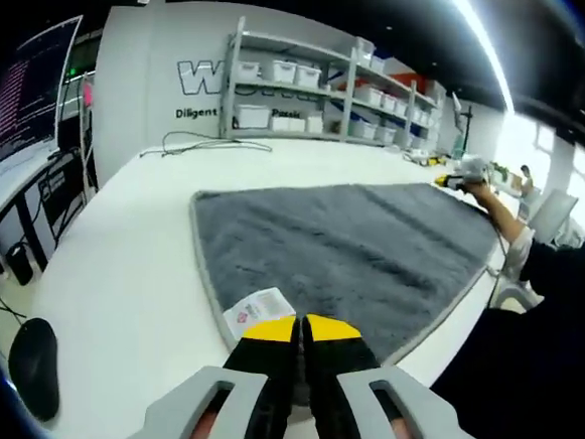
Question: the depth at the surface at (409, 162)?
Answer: 43.2 in

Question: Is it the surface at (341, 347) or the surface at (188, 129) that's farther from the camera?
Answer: The surface at (188, 129)

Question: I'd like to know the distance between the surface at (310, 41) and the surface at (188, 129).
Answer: 85.4 in

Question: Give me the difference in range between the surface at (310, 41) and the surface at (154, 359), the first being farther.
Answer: 88.8 in

